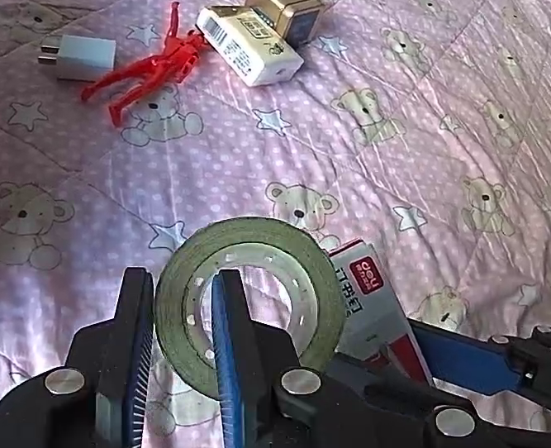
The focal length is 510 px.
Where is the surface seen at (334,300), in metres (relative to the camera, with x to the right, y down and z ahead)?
(0.015, 0.020, 0.130)

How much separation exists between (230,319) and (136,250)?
0.20 metres

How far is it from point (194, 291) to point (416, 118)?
14.23 inches

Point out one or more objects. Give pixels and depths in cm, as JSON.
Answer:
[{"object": "quilt", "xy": [470, 121], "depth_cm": 46.4}, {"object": "charger plug", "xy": [82, 59], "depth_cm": 32.7}, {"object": "white pack", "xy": [251, 47], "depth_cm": 36.6}, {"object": "gold cube", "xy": [284, 6], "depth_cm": 38.9}]

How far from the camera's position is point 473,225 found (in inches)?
15.47

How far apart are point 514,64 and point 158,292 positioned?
581 mm

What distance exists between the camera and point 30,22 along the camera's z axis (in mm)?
352

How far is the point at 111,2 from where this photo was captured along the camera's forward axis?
0.39m

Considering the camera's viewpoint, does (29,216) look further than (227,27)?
No

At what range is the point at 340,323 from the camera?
0.13m

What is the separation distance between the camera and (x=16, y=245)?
0.26m

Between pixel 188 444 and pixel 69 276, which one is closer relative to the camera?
pixel 188 444

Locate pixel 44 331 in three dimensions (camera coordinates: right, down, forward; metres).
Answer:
(-0.117, 0.059, 0.241)

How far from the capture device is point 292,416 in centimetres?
8.1

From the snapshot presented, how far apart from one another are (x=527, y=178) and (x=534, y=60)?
244 mm

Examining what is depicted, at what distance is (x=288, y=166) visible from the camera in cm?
36.0

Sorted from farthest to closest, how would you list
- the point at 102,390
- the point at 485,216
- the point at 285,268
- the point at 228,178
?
the point at 485,216
the point at 228,178
the point at 285,268
the point at 102,390

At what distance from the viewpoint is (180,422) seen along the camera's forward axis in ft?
0.81
